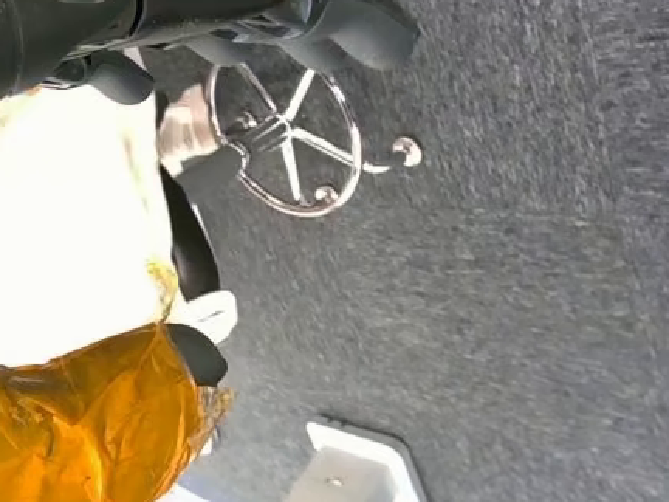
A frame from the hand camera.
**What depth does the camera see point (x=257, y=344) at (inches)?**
64.8 inches from the camera.

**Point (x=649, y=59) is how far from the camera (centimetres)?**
Close to 82.3 centimetres.

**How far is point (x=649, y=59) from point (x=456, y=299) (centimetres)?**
I get 50.3 centimetres.

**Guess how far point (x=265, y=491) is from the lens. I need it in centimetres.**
Maybe 201.2 centimetres.

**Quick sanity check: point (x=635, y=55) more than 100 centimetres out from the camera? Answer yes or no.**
no

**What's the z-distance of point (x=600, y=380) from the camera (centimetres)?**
Approximately 110.2 centimetres.

